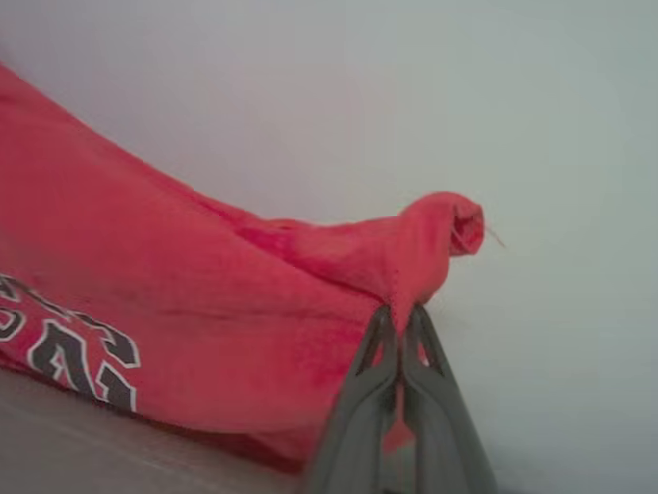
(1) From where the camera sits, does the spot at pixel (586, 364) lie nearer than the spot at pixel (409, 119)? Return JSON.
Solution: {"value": false}
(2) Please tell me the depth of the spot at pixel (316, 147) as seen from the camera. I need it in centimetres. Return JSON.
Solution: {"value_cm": 17.3}
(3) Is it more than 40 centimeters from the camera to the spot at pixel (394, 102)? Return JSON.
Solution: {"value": false}
